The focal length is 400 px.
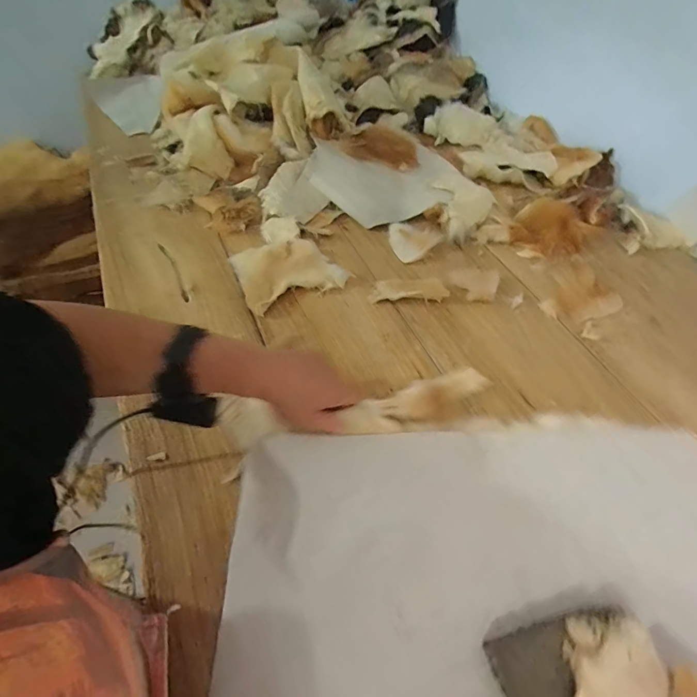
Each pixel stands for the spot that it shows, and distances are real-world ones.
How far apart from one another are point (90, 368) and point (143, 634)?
230mm

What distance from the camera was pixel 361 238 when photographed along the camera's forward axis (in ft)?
2.41

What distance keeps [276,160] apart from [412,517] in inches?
28.00

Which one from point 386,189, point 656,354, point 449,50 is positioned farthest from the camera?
point 449,50

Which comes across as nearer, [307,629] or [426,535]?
[307,629]

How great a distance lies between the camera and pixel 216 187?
0.80m

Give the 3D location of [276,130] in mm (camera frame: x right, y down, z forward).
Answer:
(-148, -447, 818)

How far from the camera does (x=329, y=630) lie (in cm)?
39.0

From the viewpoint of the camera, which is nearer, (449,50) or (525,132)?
(525,132)

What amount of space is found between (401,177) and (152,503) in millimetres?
714

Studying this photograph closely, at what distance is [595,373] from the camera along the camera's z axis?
1.847ft

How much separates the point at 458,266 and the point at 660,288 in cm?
33.7

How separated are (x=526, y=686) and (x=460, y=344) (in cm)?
38.7

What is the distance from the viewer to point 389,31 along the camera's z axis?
1067 mm

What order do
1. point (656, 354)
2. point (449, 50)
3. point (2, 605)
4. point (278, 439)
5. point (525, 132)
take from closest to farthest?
1. point (2, 605)
2. point (278, 439)
3. point (656, 354)
4. point (525, 132)
5. point (449, 50)

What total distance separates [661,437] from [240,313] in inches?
23.57

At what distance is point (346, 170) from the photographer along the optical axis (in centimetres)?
79.3

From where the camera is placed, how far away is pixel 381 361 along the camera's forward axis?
1.895 feet

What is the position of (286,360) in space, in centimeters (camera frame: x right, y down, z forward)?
(-7.0, 1.4, 44.6)

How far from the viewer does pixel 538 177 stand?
2.617 feet

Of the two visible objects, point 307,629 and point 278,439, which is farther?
point 278,439

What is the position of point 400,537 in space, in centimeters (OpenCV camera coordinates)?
(5.7, 20.6, 43.4)

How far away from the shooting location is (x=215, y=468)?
19.20 inches
